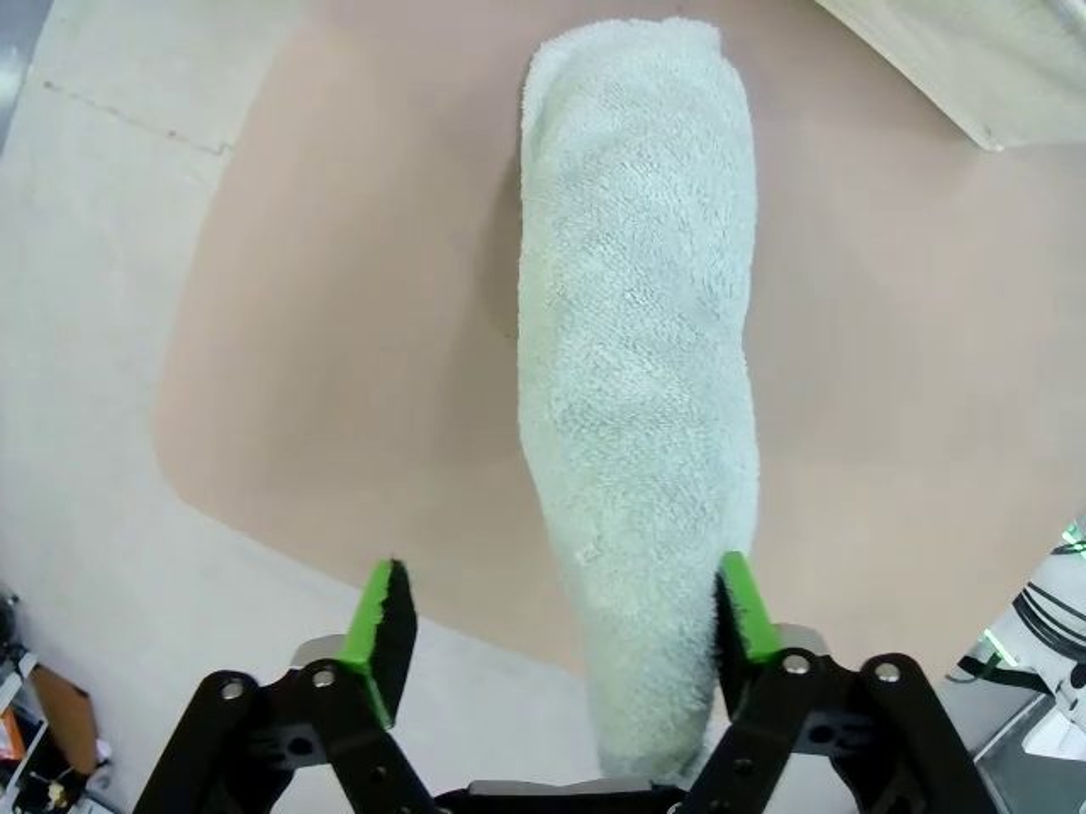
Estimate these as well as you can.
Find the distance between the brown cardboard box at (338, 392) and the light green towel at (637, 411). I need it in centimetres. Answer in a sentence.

distance from the brown cardboard box at (338, 392) to the light green towel at (637, 411) is roughly 18.4 centimeters

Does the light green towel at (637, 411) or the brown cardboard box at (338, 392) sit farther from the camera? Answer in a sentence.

Ranking the light green towel at (637, 411) and the brown cardboard box at (338, 392) by depth, the farther comes out as the brown cardboard box.

